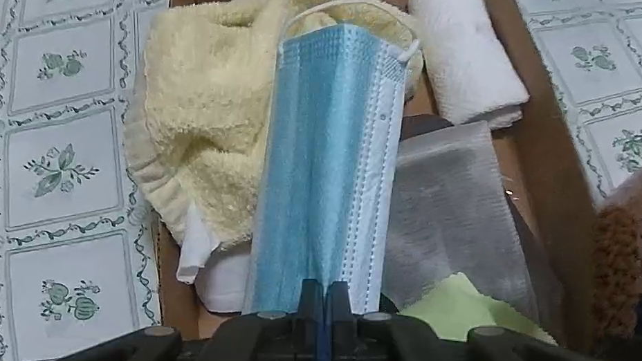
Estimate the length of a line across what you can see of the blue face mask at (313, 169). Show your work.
True size ≈ 4.3 cm
Edges: (265, 163), (392, 181)
Size in pixels = √((392 - 265)² + (181 - 163)²) = 128 px
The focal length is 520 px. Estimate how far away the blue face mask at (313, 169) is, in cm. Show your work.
Depth = focal length · true size / size in pixels = 520 · 4.3 / 128 = 17.5 cm
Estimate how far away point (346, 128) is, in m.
0.165
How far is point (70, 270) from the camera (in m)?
0.277
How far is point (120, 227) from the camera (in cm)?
29.2
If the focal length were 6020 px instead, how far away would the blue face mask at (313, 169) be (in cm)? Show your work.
Depth = focal length · true size / size in pixels = 6020 · 4.3 / 128 = 202.2 cm
